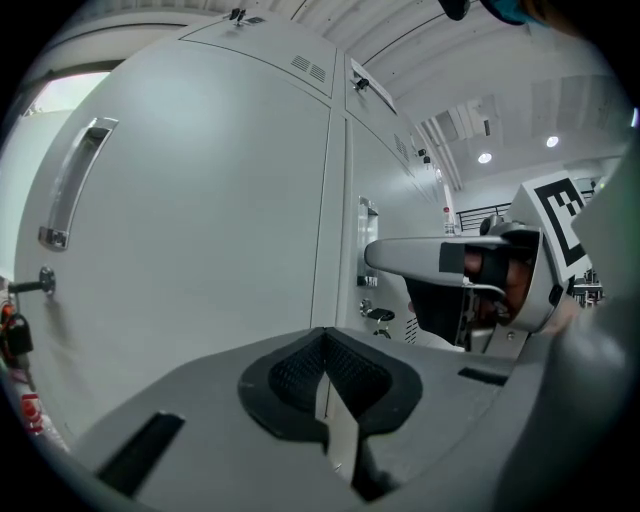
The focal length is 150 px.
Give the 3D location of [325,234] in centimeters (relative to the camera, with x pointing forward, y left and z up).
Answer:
(14.6, -0.4, 2.0)

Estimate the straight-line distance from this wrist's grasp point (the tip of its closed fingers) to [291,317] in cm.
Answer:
3.4

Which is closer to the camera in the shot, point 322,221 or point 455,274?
point 455,274

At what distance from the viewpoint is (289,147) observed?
128mm

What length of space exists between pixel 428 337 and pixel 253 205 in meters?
0.490

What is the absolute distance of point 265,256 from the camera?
0.110m

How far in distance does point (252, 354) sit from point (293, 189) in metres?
0.127

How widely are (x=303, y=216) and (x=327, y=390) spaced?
184 millimetres

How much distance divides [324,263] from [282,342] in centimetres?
8.0

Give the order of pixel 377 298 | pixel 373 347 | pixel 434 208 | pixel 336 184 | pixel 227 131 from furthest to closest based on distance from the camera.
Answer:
1. pixel 434 208
2. pixel 377 298
3. pixel 336 184
4. pixel 227 131
5. pixel 373 347

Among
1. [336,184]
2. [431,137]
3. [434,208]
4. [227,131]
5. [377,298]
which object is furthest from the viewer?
[431,137]

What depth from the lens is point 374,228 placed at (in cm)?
18.9

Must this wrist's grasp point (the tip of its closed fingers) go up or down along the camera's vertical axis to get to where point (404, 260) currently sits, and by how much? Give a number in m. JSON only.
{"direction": "up", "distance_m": 0.049}

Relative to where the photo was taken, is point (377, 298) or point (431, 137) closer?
point (377, 298)

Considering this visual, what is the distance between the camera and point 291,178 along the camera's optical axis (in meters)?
0.128

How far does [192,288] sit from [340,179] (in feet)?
0.574

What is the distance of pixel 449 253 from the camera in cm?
8.0

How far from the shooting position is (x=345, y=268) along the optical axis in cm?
15.9

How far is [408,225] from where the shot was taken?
0.888 feet

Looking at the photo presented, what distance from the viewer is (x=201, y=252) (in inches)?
3.32

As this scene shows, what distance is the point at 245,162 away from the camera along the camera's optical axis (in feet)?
0.339

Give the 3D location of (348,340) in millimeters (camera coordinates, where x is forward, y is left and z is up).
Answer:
(83, -16, -51)

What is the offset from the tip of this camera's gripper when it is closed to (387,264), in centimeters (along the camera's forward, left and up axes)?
(0.2, -4.4, 4.6)

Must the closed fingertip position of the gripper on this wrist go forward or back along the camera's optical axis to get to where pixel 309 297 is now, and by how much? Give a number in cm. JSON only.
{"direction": "forward", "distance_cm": 2.0}

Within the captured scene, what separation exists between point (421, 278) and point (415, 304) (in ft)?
0.170

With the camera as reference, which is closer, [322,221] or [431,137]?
[322,221]

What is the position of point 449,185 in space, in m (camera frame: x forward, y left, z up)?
(4.377, -4.828, 2.623)
